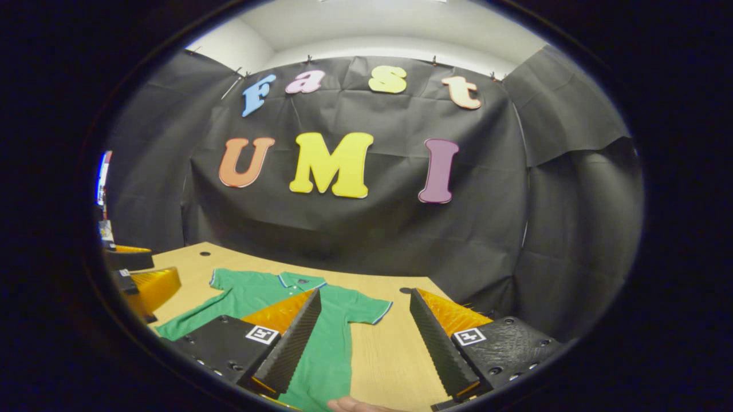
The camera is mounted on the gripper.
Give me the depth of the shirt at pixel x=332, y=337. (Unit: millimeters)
300 mm
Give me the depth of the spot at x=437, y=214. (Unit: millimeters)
727 mm
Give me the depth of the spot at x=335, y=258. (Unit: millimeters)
772 mm
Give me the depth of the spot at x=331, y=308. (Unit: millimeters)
424 mm
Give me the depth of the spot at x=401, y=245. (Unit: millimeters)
756 mm
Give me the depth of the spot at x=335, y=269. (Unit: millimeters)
776 mm
